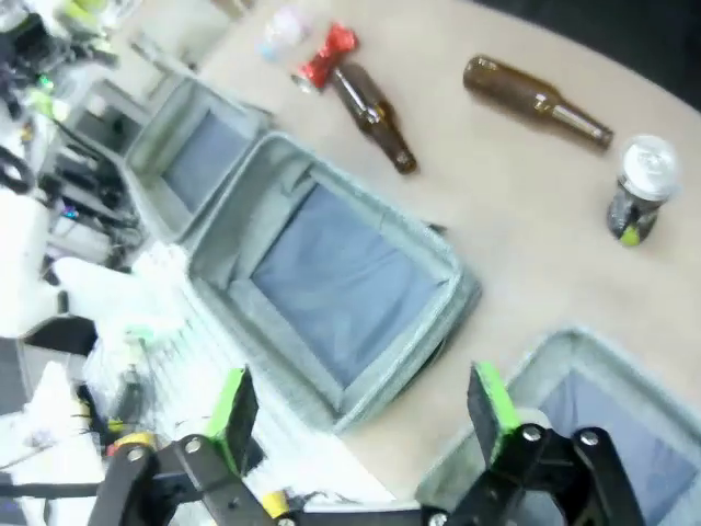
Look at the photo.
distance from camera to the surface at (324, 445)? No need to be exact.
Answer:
58 cm.
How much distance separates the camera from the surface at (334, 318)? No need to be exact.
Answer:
46 cm.
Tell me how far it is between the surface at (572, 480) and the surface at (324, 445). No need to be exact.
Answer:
55 cm.
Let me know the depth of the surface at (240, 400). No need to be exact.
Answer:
12 cm.
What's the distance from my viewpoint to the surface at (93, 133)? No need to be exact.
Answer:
199 cm.
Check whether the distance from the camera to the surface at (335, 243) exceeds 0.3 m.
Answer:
Yes.
